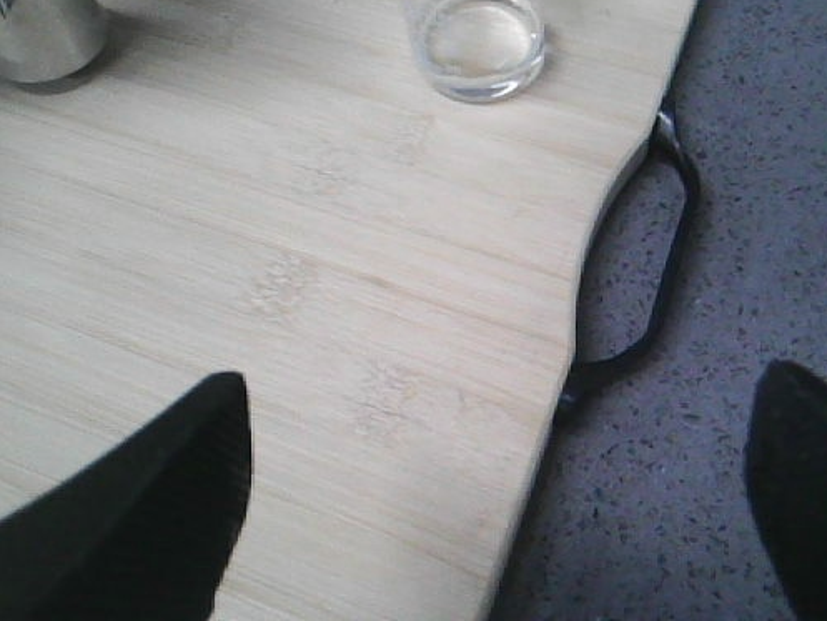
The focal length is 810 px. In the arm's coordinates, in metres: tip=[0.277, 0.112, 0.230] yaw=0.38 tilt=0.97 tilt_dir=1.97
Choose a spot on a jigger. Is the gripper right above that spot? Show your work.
Jigger: at (40, 22)
Spot straight below the gripper: (534, 576)
Error right in the picture ≈ -0.146 m
Error up in the picture ≈ 0.157 m
Picture right, in the arm's axes = (cos(yaw), sin(yaw)) = (cos(0.38), sin(0.38)) = (0.929, 0.371)
Picture up, in the arm's axes = (-sin(yaw), cos(yaw)) = (-0.371, 0.929)
Move = error right × picture right + error up × picture up = -0.146 × (0.929, 0.371) + 0.157 × (-0.371, 0.929) = (-0.194, 0.092) m
New position = tip + move = (0.277, 0.112) + (-0.194, 0.092) = (0.083, 0.204) m
Distance to move = √((-0.194)² + 0.092²) = 0.215 m
Lined up (within 0.02 m)? 0.215 ≥ 0.02, so no
